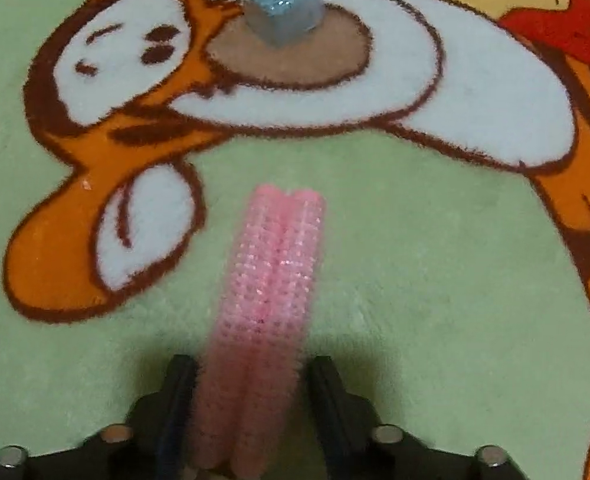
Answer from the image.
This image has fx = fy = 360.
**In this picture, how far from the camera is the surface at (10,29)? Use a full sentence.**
The surface at (10,29) has a depth from the camera of 0.146 m.

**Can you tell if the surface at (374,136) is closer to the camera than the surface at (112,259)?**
no

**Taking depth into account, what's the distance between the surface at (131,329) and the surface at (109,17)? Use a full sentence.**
distance from the surface at (131,329) to the surface at (109,17) is roughly 0.167 m

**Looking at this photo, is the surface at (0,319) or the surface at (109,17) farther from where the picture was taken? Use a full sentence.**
Seen from the camera, of the surface at (0,319) and the surface at (109,17) the further one is the surface at (109,17).

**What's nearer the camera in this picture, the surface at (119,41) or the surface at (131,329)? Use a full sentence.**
Weighing the surface at (119,41) against the surface at (131,329) for camera distance, the nearer is the surface at (131,329).

